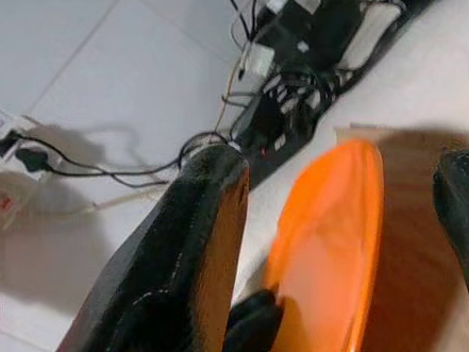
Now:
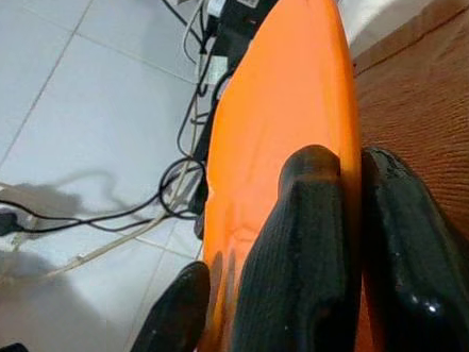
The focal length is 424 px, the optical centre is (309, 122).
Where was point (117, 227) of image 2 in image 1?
[135, 183]
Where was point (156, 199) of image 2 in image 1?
[175, 164]
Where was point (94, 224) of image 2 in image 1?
[115, 177]
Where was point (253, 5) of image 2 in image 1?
[311, 11]
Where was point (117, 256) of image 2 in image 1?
[129, 210]
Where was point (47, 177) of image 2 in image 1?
[76, 122]
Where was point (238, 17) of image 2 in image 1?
[295, 18]
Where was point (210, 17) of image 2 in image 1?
[266, 10]
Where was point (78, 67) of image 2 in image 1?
[124, 24]
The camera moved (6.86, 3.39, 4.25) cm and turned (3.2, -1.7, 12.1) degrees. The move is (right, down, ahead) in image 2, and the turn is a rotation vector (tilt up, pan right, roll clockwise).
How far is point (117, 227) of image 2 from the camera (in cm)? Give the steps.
Match in image 1: (135, 183)
Lens distortion: small
Corrected for the turn = (135, 183) rotated by (-3.2, 1.7, -12.1) degrees = (167, 240)
Parallax in x = 167 − 117 = 50 px
Pixels from centre = 167 − 309 = -142 px
Depth = (focal length × move right − pixels from centre × move ahead) ÷ parallax = (424 × 6.86 − (-142) × 4.25) ÷ 50 = (2908.64 − (-603.5)) ÷ 50 = 3512.14 ÷ 50 = 70.2 cm
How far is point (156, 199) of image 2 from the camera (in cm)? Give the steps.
Match in image 1: (175, 164)
Lens distortion: small
Corrected for the turn = (175, 164) rotated by (-3.2, 1.7, -12.1) degrees = (202, 213)
Parallax in x = 202 − 156 = 46 px
Pixels from centre = 202 − 309 = -107 px
Depth = (focal length × move right − pixels from centre × move ahead) ÷ parallax = (424 × 6.86 − (-107) × 4.25) ÷ 46 = (2908.64 − (-454.75)) ÷ 46 = 3363.39 ÷ 46 = 73.1 cm
